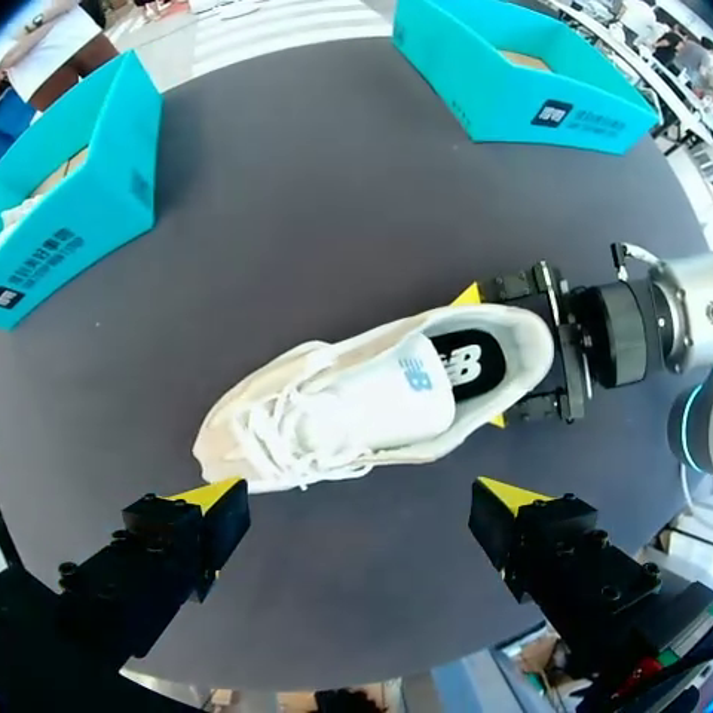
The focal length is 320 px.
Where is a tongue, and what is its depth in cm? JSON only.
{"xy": [395, 401], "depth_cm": 19.1}
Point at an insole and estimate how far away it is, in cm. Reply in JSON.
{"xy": [471, 352], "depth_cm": 25.0}
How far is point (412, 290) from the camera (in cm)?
29.5
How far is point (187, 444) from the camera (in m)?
0.274
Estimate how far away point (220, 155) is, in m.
0.298
